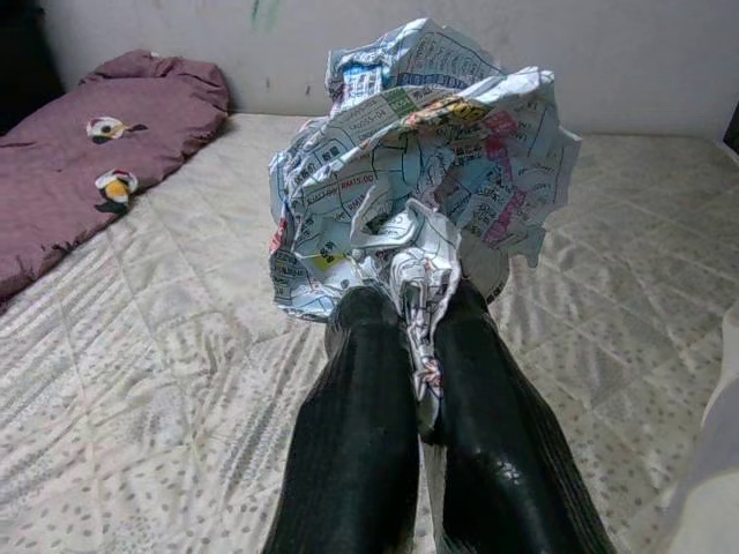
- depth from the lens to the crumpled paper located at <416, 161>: 4 in
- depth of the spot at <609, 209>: 33 in
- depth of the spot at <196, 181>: 38 in
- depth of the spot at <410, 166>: 4 in
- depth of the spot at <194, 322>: 25 in
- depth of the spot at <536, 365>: 22 in
